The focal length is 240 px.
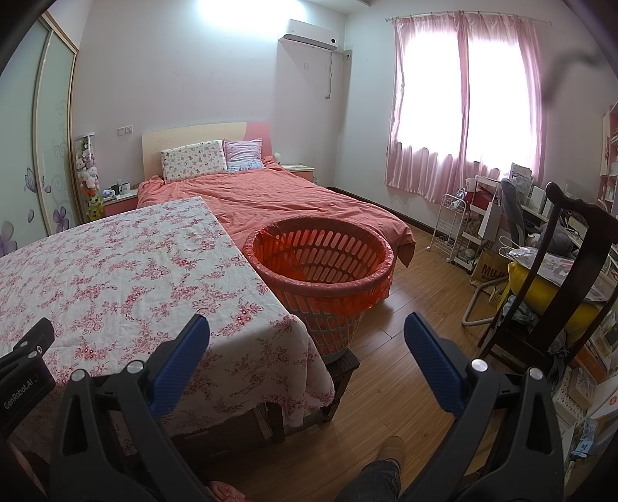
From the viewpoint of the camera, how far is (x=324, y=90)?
8.933 ft

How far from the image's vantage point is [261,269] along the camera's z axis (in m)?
0.36

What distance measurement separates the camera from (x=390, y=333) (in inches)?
45.54

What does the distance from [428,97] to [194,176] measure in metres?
2.55

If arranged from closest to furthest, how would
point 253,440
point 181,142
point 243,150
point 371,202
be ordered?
point 253,440, point 181,142, point 243,150, point 371,202

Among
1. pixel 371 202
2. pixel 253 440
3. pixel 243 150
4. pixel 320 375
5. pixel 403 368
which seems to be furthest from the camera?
pixel 371 202

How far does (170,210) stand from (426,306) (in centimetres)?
144.9

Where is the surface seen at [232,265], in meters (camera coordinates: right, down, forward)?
(-0.114, 0.018, 0.348)

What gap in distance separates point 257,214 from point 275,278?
971 millimetres

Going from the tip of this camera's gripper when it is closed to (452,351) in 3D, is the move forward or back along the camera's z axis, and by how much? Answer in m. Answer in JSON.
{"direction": "back", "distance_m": 0.057}

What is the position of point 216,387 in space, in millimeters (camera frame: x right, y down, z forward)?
(-109, 160, 235)

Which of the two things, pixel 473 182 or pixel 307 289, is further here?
pixel 473 182

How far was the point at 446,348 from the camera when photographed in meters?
0.07

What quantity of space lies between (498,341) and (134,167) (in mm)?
3111

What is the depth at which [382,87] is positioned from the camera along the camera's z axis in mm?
2319

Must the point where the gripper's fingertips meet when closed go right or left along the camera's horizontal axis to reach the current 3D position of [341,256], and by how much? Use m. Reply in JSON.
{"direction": "right", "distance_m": 0.081}

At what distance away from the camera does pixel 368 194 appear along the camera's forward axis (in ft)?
9.90

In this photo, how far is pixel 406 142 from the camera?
229.4 cm

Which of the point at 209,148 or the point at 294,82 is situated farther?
the point at 294,82

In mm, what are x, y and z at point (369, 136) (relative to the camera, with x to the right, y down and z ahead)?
(796, -1502, 2747)

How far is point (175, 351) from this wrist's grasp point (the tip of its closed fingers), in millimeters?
75

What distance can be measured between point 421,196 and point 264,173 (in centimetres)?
170.2

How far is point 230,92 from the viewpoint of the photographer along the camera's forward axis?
2.13m

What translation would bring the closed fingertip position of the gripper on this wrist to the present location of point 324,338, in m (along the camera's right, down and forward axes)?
(0.031, 0.122, 0.292)

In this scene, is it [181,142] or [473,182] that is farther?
[181,142]

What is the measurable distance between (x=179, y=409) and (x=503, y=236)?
6.277ft

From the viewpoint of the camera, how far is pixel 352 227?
0.54 m
